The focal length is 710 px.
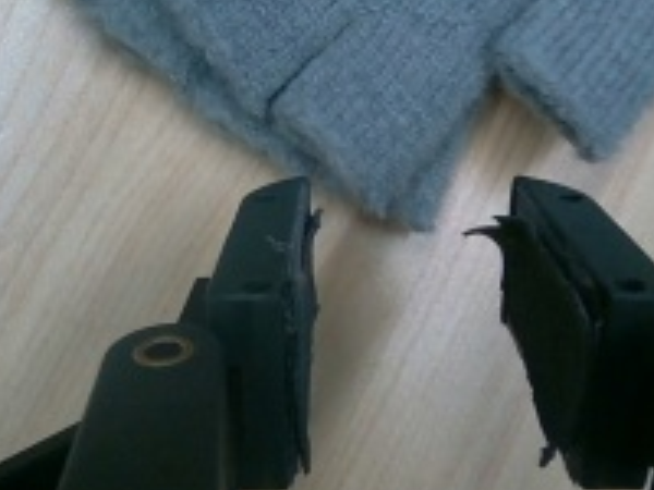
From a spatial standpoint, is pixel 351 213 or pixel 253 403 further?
pixel 351 213

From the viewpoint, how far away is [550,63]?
127mm

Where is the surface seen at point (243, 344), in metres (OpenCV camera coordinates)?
(-0.009, 0.011, 0.079)

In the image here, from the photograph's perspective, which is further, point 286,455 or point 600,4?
point 600,4

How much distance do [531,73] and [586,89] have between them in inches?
0.45

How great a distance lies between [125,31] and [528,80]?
71 millimetres

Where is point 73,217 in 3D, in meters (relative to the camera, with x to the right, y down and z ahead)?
(-0.044, -0.005, 0.126)

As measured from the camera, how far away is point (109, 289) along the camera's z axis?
0.127m

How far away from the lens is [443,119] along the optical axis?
13.2 cm

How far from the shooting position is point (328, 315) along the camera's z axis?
0.439 ft

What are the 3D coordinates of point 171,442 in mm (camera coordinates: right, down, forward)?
(-13, 17, 62)

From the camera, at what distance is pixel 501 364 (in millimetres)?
140

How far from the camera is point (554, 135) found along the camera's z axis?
0.143 meters

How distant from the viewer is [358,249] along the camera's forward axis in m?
0.135

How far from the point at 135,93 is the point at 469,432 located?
0.295 ft

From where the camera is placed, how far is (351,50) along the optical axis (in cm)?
12.9

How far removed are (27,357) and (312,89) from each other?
0.068m

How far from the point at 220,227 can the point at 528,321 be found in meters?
0.060

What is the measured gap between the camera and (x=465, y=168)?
14.0cm

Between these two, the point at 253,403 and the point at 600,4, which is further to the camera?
the point at 600,4

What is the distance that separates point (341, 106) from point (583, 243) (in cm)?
5.6
